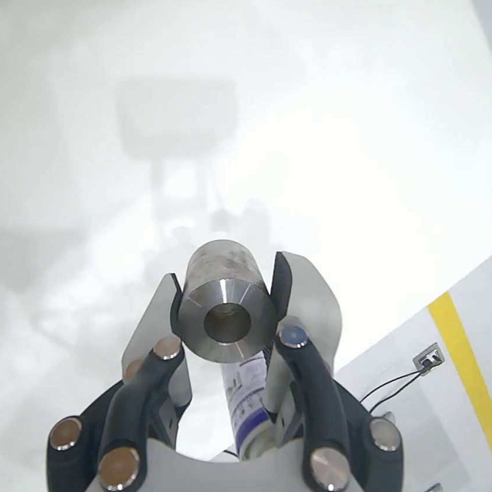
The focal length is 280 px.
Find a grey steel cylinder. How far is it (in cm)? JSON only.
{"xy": [227, 313], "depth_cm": 10.6}
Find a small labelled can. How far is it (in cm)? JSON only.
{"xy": [253, 429], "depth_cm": 13.5}
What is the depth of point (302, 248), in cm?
20.3
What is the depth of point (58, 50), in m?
0.148
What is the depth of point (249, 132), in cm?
17.4
